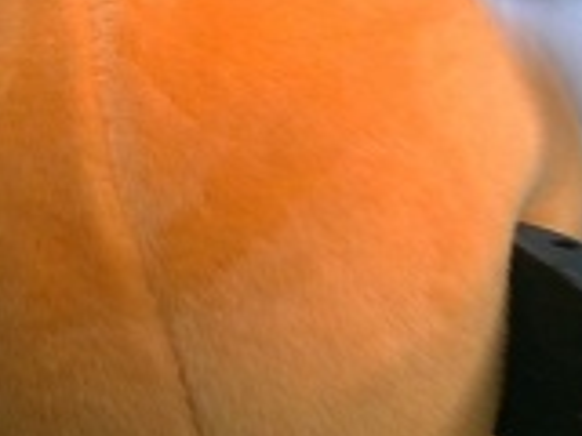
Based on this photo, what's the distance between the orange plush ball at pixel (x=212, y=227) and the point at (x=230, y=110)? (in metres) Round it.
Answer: 0.01
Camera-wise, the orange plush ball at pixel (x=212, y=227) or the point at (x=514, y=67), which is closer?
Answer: orange plush ball at pixel (x=212, y=227)
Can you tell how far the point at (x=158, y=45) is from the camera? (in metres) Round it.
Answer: 0.08
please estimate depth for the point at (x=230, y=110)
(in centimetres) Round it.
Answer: 8
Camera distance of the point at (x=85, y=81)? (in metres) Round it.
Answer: 0.08
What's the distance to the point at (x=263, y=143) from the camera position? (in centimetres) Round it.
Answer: 8
